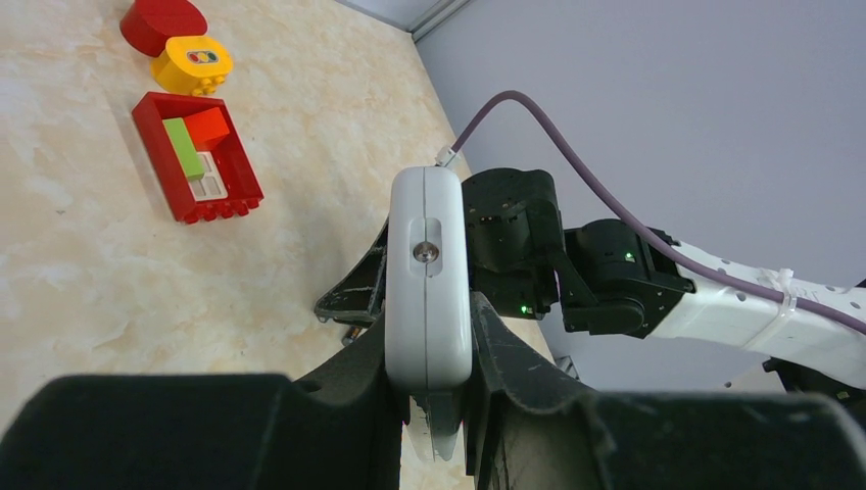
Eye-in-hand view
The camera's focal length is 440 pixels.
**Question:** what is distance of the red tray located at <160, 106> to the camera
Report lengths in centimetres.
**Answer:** 34.4 cm

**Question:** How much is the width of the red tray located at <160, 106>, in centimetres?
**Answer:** 7.0 cm

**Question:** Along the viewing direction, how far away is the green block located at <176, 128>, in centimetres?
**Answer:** 35.1 cm

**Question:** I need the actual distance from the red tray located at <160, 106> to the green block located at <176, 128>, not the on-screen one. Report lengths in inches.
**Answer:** 0.7 in

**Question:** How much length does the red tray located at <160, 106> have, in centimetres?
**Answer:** 10.3 cm

